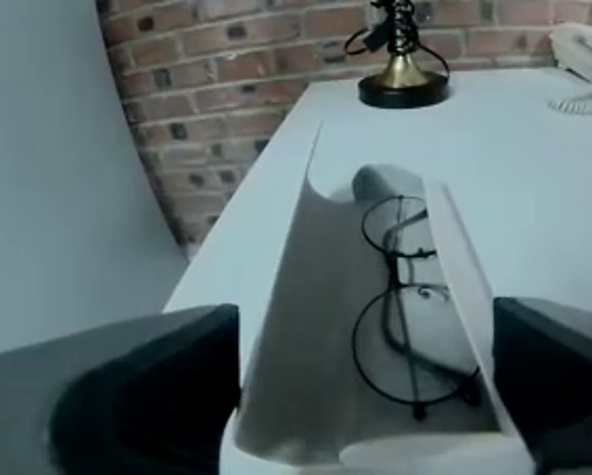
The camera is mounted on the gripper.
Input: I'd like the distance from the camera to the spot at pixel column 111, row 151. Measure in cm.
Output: The spot at pixel column 111, row 151 is at a depth of 56.8 centimetres.
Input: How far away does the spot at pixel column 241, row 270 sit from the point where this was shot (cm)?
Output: The depth of the spot at pixel column 241, row 270 is 18.7 centimetres.
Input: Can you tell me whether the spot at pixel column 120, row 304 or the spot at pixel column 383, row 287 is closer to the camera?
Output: Between the spot at pixel column 120, row 304 and the spot at pixel column 383, row 287, the one that comes first in depth is the spot at pixel column 383, row 287.
